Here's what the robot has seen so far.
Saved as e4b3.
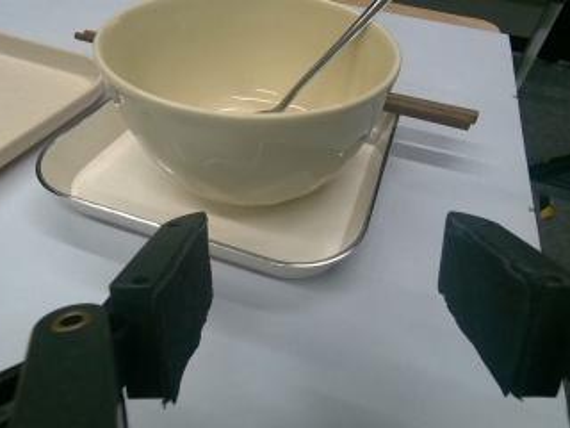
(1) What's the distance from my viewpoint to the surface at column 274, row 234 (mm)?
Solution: 176
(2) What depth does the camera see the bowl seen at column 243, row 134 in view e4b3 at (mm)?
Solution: 121
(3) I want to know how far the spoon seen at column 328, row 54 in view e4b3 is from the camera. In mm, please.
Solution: 182
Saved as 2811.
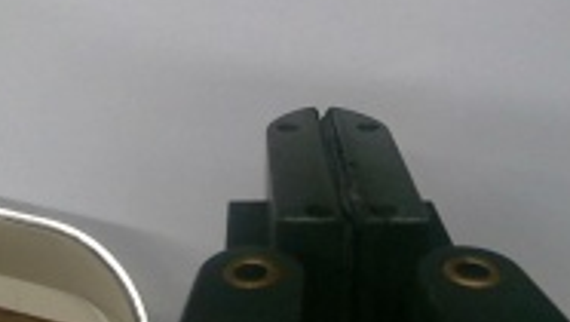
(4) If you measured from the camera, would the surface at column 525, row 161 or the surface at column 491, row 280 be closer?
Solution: surface at column 491, row 280
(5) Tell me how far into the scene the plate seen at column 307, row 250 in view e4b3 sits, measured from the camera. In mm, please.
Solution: 172
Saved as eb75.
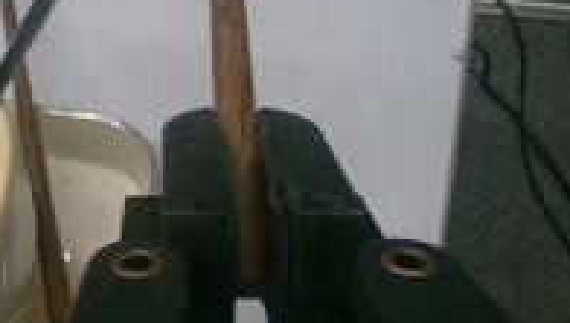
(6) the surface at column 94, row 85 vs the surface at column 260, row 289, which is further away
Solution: surface at column 94, row 85
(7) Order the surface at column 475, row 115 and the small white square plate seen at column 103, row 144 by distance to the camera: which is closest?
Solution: small white square plate seen at column 103, row 144
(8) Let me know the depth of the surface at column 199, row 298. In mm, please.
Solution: 78
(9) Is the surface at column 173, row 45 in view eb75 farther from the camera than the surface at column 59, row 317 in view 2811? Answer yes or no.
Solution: yes
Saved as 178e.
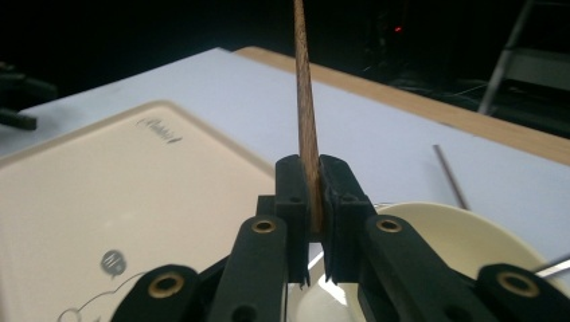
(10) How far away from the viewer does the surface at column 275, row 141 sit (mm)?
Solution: 399
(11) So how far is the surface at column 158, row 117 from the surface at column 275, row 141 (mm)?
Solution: 205
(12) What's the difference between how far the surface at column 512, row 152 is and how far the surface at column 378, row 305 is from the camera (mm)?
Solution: 286
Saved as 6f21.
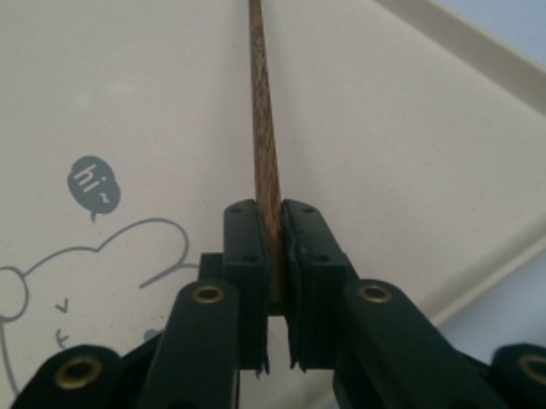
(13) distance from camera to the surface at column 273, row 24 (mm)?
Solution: 207
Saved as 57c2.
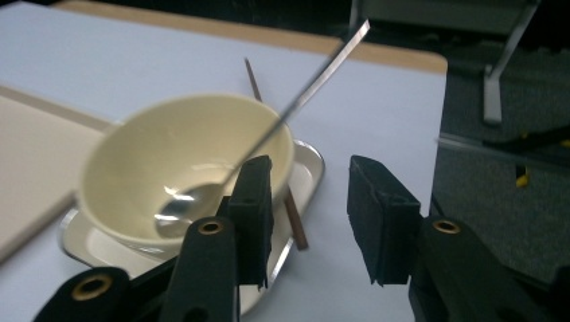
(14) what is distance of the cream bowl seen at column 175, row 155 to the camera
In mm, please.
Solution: 221
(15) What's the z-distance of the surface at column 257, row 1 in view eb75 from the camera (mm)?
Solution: 267
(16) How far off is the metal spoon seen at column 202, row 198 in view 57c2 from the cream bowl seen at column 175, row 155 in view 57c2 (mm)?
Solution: 46
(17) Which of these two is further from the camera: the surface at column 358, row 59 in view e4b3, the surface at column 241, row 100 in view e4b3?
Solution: surface at column 241, row 100 in view e4b3
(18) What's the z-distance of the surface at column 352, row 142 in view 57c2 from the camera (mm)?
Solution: 272
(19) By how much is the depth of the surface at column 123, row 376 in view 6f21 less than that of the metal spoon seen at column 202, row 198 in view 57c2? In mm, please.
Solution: 143
